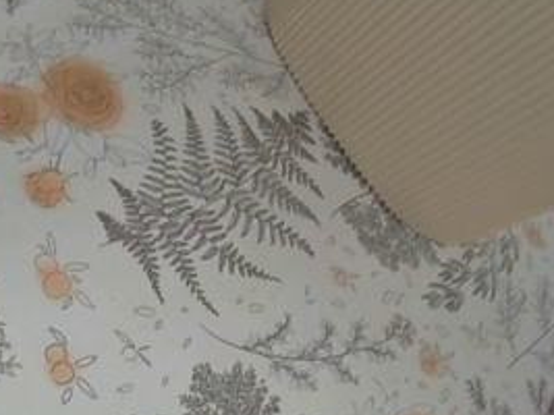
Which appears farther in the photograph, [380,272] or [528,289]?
[528,289]

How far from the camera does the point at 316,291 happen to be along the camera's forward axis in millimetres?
414

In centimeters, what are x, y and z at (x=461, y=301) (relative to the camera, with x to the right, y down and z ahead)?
(10.2, 5.3, 47.8)

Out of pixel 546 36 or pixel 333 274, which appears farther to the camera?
pixel 333 274

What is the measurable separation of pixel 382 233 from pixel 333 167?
0.150 feet

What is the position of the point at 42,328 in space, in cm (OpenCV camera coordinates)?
(-9.4, 4.9, 31.8)

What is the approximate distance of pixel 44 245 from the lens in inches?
13.15

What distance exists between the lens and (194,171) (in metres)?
0.400

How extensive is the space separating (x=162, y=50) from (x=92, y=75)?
1.92 inches

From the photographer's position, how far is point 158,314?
0.354 metres

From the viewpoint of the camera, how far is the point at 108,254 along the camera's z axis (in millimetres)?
351

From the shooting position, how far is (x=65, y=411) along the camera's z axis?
0.310m

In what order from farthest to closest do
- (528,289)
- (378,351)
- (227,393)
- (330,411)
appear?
(528,289)
(378,351)
(330,411)
(227,393)

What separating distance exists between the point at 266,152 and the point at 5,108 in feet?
0.469

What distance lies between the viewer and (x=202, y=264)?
1.244 feet

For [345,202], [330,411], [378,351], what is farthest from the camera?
[345,202]

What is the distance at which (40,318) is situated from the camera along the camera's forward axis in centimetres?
31.9

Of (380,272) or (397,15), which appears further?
(380,272)

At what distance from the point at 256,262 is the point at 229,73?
0.110m

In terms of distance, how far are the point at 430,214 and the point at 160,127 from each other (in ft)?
0.526

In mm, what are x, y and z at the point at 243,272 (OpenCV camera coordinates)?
(-17, 31, 392)

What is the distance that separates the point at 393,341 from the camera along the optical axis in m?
0.432

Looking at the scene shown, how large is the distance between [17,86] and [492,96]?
22.1 centimetres
